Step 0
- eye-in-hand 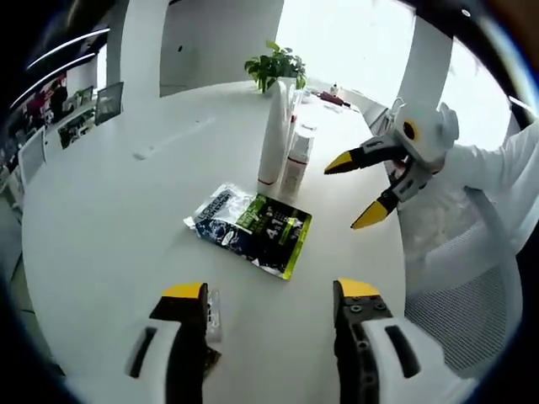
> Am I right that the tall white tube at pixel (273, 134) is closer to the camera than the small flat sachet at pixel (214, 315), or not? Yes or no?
no
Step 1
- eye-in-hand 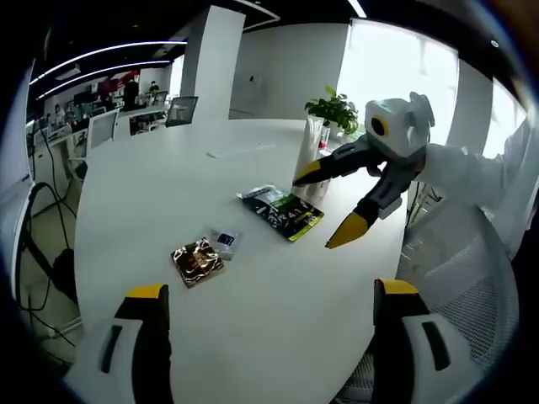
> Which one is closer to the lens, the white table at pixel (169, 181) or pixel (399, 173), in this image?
pixel (399, 173)
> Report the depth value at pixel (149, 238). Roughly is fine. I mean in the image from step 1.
around 240mm
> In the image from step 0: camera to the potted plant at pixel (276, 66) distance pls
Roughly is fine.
around 761mm
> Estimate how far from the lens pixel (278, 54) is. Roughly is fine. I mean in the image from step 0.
around 773mm
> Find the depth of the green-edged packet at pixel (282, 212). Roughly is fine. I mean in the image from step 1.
around 350mm
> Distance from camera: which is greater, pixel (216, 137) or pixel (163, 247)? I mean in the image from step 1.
pixel (216, 137)
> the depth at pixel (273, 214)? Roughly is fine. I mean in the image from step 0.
around 263mm
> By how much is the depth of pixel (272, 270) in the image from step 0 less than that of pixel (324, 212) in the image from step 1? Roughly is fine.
175mm
